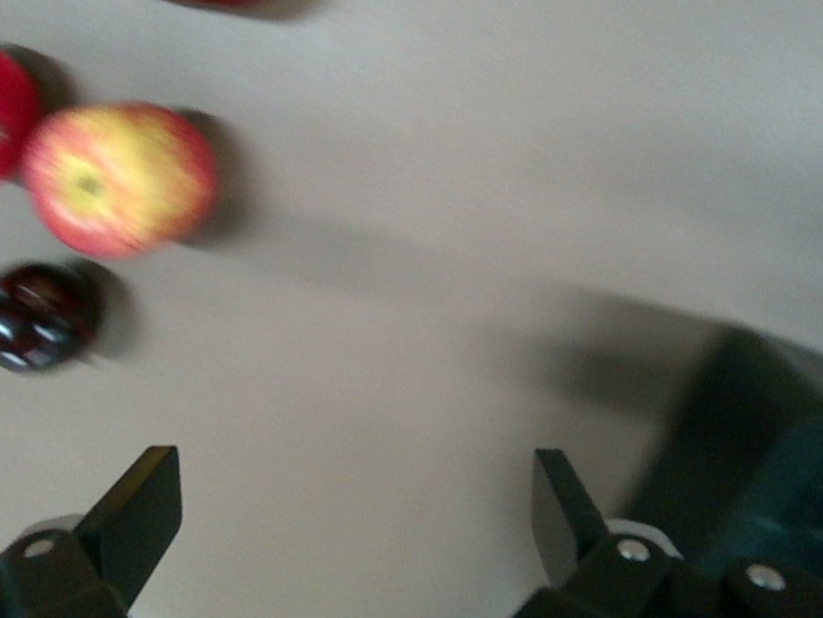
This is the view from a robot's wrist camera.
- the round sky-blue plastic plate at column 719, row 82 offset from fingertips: Not in frame.
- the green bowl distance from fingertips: Not in the image.
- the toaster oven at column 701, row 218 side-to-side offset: Not found.
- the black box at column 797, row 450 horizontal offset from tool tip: Right by 134 millimetres.
